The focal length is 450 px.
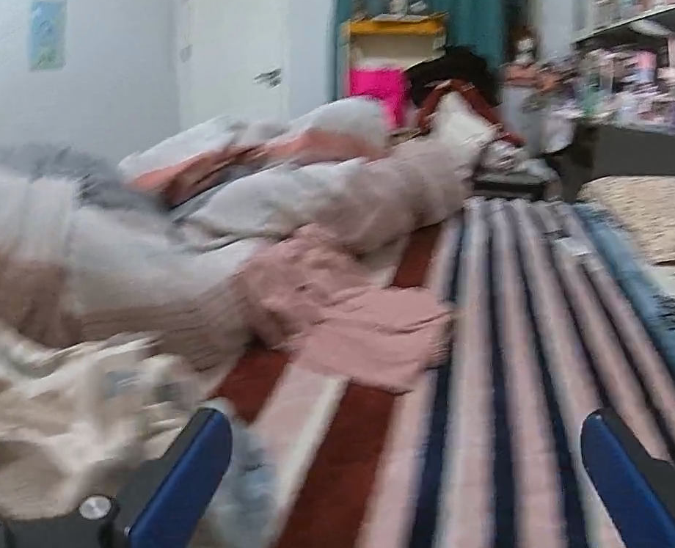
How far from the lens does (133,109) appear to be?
2.819m

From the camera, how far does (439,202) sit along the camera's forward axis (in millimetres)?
1036

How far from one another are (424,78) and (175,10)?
2276mm

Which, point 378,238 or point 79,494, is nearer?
point 79,494

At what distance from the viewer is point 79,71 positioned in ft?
7.362

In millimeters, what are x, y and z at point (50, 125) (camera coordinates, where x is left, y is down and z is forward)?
(1680, -840, 2104)

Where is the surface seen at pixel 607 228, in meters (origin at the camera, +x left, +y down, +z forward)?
(-0.735, -0.131, 1.074)

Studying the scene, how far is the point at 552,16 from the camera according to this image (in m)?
2.459

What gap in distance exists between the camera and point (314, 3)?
2.805 m

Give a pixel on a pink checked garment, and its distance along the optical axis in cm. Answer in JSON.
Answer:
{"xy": [366, 320], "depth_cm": 63.7}

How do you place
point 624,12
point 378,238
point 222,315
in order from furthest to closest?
point 624,12 > point 378,238 > point 222,315

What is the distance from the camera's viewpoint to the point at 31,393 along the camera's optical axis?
0.312m

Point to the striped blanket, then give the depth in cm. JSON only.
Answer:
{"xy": [521, 378], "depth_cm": 53.5}

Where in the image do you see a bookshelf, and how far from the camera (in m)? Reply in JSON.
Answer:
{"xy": [644, 10], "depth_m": 1.439}

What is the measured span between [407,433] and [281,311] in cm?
25.0

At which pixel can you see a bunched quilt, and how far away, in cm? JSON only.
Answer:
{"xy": [116, 238], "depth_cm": 50.3}

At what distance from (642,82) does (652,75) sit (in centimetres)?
7.5

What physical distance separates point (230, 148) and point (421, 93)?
1.656m

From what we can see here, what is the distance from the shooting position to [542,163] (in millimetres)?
2230

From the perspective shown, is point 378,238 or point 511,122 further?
point 511,122

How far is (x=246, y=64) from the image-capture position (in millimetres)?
3087
